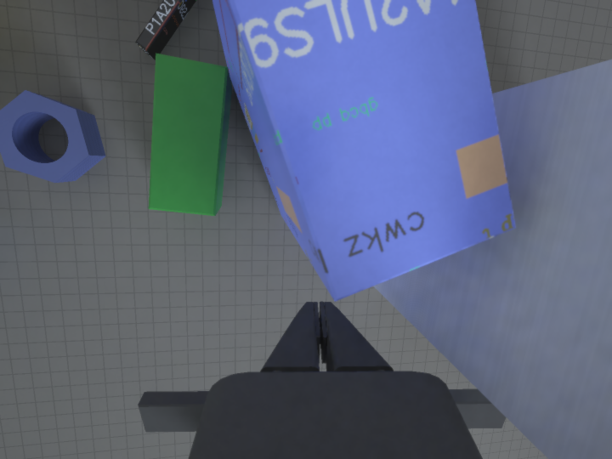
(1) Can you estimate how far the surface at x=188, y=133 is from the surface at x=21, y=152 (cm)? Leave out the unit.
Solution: 9
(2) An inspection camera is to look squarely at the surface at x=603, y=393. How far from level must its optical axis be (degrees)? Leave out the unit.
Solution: 0
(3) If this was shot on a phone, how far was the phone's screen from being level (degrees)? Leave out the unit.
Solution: 15
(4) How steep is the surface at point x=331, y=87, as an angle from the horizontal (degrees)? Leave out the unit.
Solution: 0
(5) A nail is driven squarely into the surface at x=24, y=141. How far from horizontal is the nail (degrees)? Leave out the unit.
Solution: 0
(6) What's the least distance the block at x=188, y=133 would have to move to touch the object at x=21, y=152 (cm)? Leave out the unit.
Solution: 3
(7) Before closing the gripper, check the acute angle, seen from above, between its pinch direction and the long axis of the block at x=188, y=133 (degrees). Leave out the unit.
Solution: 83
